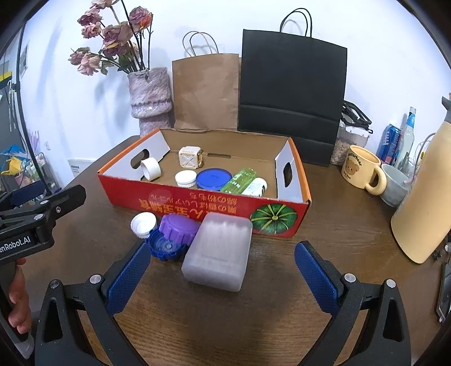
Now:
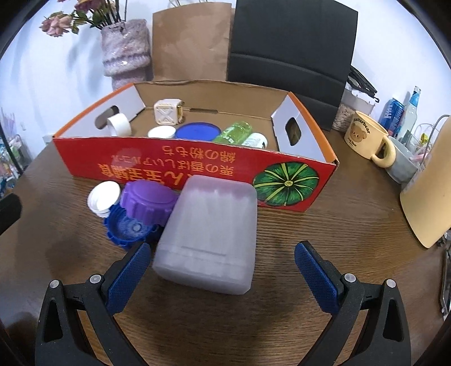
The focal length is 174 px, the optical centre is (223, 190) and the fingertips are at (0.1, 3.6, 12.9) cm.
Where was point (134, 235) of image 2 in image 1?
[167, 251]
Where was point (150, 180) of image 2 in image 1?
[179, 214]
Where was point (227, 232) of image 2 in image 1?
[230, 249]
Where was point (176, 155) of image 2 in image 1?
[198, 199]
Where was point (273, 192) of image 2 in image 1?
[265, 224]
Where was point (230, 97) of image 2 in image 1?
[240, 144]
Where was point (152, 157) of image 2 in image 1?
[181, 199]
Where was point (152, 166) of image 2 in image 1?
[181, 204]
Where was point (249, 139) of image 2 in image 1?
[252, 184]
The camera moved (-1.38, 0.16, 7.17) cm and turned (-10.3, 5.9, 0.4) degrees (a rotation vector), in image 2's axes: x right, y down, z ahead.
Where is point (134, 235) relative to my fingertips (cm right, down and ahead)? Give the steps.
Same point in image 1: (167, 251)
Lens distortion: too large to triangulate
Depth ≈ 13.8 cm
Right of the camera ≈ -8.0 cm
Down from the camera ≈ 4.1 cm
Offset = (right, down, depth) - fingertips = (-8.0, 4.1, 13.8) - (0.1, 3.6, 12.9) = (-8.1, 0.5, 0.9) cm
Between the fingers? no
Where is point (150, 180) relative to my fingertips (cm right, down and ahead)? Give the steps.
Same point in image 1: (179, 214)
Lens distortion: too large to triangulate
Depth ≈ 16.5 cm
Right of the camera ≈ -7.4 cm
Down from the camera ≈ -1.0 cm
Offset = (right, down, depth) - fingertips = (-7.4, -1.0, 16.5) - (0.1, 3.6, 12.9) = (-7.5, -4.6, 3.6) cm
Between the fingers? no
